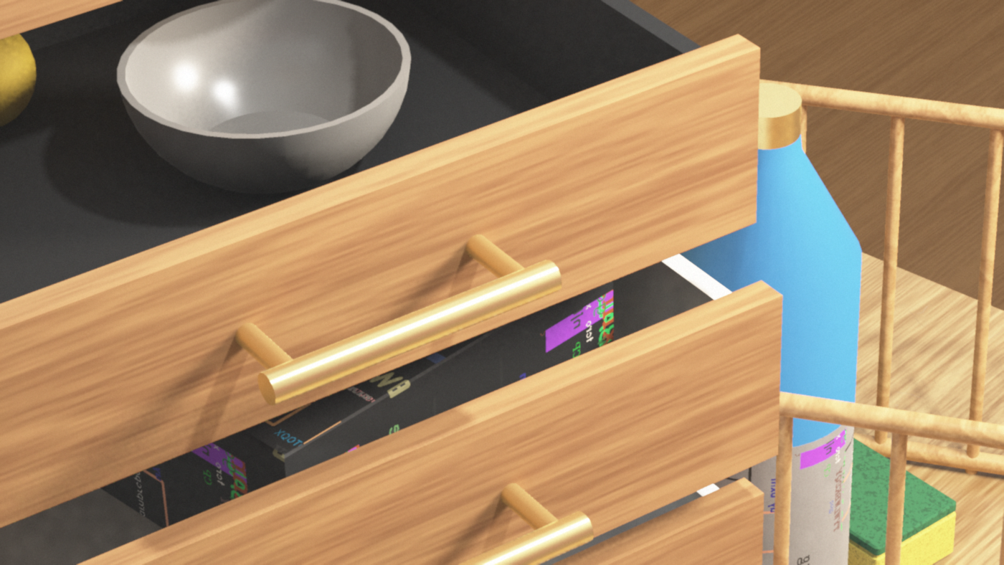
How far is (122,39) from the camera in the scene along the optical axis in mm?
1176

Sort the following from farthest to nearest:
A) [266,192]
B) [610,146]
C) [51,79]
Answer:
[51,79] > [266,192] > [610,146]

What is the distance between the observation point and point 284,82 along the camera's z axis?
1.120 meters

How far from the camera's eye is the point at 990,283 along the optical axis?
1.504 meters

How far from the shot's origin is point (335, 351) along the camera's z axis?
921 mm

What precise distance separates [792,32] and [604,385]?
295.6cm

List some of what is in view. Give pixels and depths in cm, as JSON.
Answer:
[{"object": "bowl", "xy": [265, 90], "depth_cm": 112.0}]

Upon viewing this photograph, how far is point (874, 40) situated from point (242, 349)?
9.982 feet

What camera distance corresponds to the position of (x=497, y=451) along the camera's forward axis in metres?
1.006

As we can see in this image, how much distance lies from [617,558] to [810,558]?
1.032 feet

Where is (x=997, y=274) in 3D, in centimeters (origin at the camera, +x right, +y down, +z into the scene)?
(57.4, -1.0, 343.8)

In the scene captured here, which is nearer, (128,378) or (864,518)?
(128,378)

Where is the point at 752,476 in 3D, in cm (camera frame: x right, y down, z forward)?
(11.3, 8.8, 134.3)

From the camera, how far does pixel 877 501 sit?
4.916 ft

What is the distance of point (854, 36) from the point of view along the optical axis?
12.860 feet

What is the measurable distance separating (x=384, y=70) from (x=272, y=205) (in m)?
0.173

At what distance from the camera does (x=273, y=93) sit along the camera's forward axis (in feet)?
3.674

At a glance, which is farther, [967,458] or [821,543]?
[967,458]
